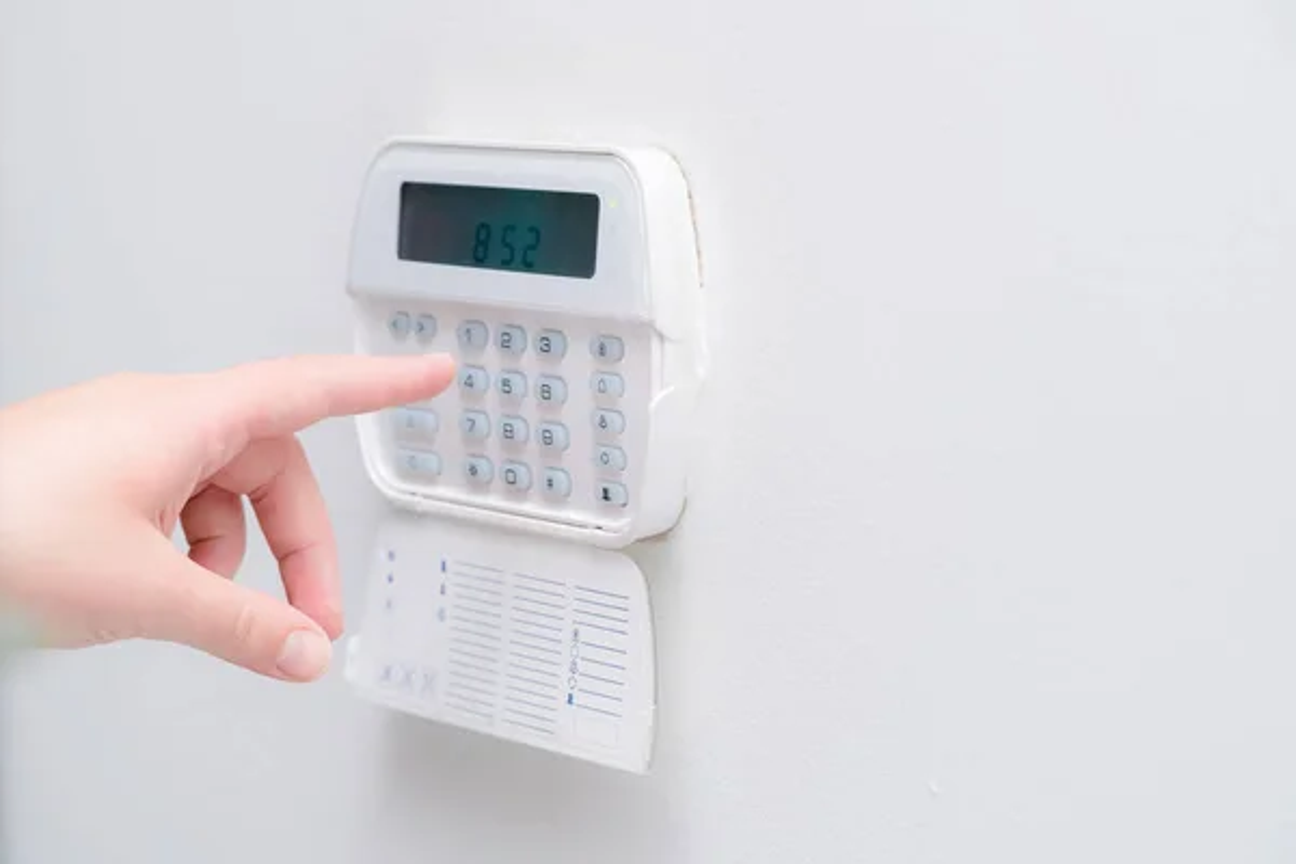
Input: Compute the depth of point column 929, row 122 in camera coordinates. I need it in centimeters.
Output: 72.8
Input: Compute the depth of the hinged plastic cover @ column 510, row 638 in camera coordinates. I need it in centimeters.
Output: 81.6
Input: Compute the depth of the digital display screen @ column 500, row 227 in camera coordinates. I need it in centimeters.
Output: 79.3
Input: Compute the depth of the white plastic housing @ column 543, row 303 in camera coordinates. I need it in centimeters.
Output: 78.3
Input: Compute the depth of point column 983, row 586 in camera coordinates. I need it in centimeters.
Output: 73.7
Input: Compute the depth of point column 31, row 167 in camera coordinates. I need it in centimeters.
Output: 97.9
